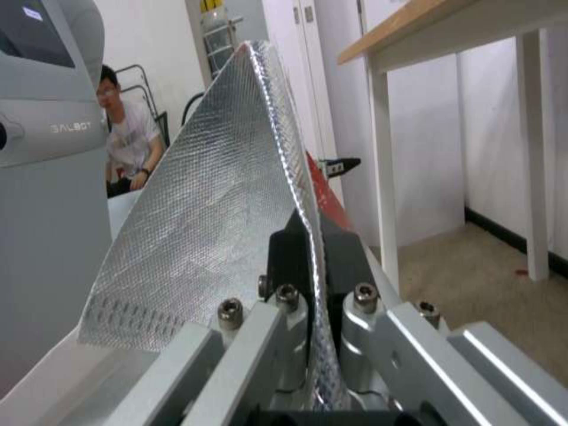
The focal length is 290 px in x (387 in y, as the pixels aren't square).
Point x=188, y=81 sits 119 in from the camera.
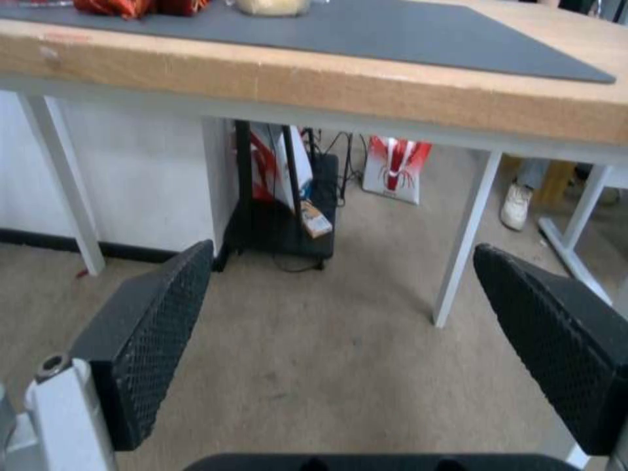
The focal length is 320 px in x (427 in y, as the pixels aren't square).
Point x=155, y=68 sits 9 in from the camera.
